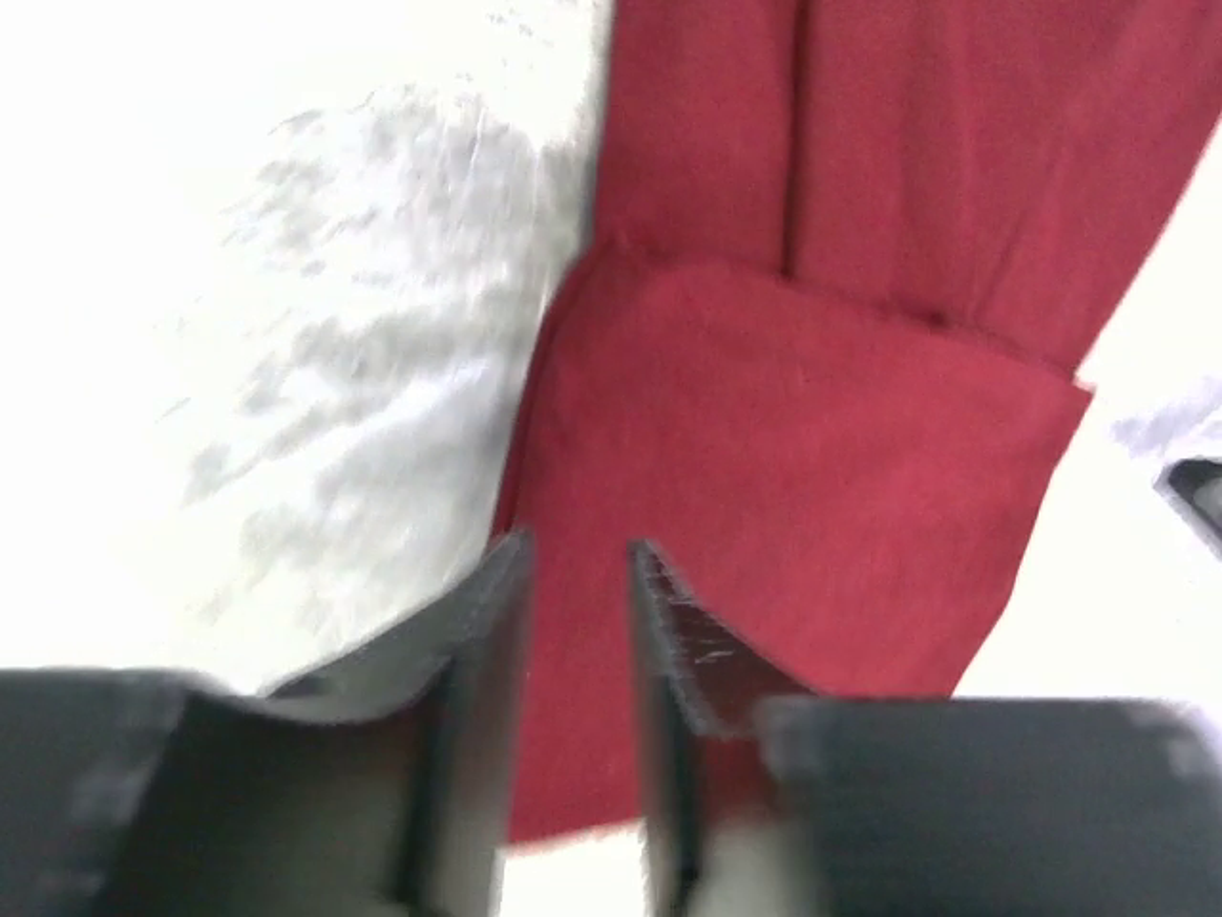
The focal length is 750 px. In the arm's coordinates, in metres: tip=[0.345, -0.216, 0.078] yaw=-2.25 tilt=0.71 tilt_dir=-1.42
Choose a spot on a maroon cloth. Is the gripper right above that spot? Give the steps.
Maroon cloth: pixel (875, 214)
Spot straight below the gripper: (471, 452)
Offset right in the image ~ 0.123 m
Offset up in the image ~ 0.059 m
Image right, in the arm's axes = (cos(yaw), sin(yaw)) = (cos(-2.25), sin(-2.25)) = (-0.628, -0.778)
Image up, in the arm's axes = (-sin(yaw), cos(yaw)) = (0.778, -0.628)
Move = offset right * image right + offset up * image up = 0.123 * (-0.628, -0.778) + 0.059 * (0.778, -0.628) = (-0.031, -0.133) m
Goal = tip + move = (0.345, -0.216) + (-0.031, -0.133) = (0.314, -0.349) m
Length of the move = sqrt((-0.031)**2 + (-0.133)**2) = 0.137 m
Lined up (within 0.02 m)? 0.137 >= 0.02, so no
